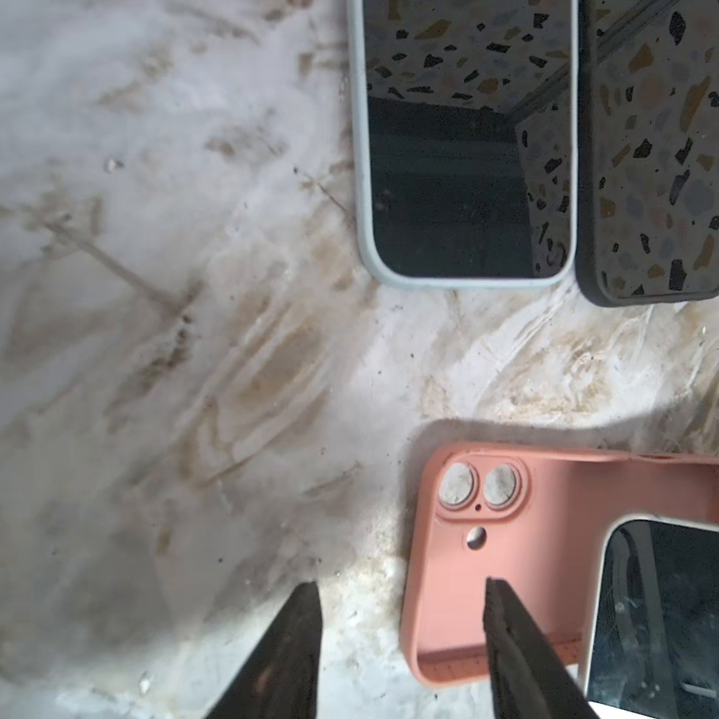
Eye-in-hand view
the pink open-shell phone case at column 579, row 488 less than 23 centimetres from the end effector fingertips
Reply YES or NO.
YES
